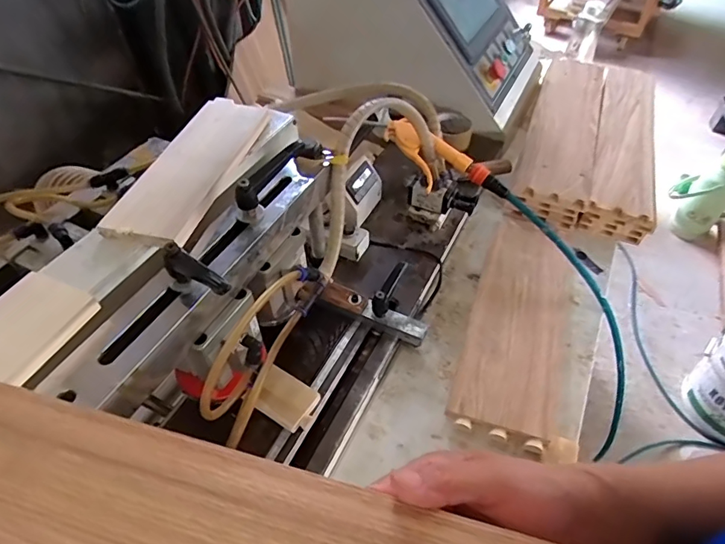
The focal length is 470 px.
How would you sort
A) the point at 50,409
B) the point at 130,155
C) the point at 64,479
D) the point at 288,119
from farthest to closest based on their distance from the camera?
the point at 130,155 → the point at 288,119 → the point at 50,409 → the point at 64,479

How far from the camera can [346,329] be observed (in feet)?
2.05

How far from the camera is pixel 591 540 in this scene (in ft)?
0.86

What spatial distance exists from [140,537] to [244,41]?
66.17 inches

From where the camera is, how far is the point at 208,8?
4.597 feet

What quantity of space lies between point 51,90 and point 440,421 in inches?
69.06

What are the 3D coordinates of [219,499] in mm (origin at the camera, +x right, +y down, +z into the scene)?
(-72, 115, 242)

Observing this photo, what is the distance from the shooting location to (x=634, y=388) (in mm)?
1588

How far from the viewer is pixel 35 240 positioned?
565 mm

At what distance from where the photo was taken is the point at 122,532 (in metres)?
0.23

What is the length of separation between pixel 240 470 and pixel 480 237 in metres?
0.62

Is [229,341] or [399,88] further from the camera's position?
[399,88]

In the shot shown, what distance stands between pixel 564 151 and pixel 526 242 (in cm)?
22.4

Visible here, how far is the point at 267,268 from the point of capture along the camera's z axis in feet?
1.67

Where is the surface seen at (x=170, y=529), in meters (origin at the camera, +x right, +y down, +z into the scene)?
(-0.093, 0.125, 0.233)

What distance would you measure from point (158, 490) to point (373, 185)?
581mm

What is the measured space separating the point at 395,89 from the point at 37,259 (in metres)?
0.54

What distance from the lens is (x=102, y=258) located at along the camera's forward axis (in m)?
0.45

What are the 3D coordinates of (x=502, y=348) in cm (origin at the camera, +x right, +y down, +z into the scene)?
(18.5, 10.0, 60.8)

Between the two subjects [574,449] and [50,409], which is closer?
[50,409]

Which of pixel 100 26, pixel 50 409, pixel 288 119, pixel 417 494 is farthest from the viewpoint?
pixel 100 26

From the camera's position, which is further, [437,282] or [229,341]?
[437,282]

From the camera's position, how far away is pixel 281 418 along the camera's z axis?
53.5cm
